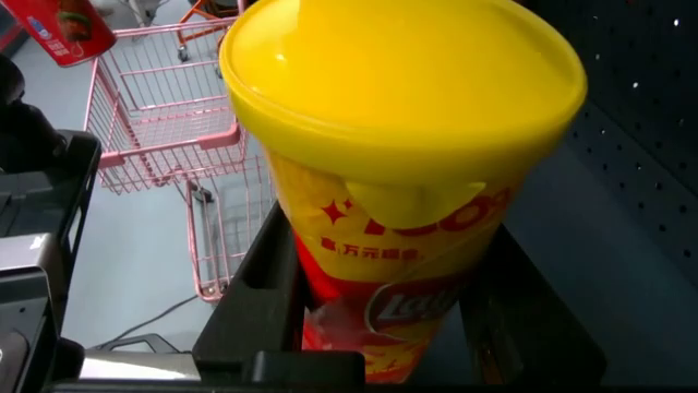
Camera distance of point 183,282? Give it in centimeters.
around 123.2 centimeters
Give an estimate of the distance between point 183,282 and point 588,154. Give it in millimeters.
around 1235 millimeters
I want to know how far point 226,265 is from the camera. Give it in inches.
around 49.6 inches
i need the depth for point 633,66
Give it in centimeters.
around 29.5 centimeters
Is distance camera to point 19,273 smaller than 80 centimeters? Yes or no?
yes
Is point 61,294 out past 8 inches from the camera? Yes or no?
yes
